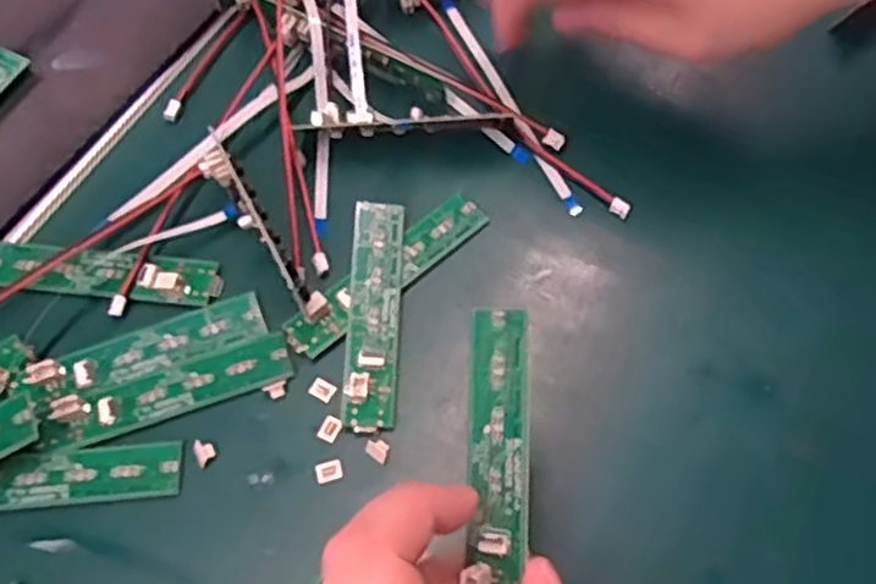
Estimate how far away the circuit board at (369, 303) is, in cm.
28.9
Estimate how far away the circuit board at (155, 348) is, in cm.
28.1
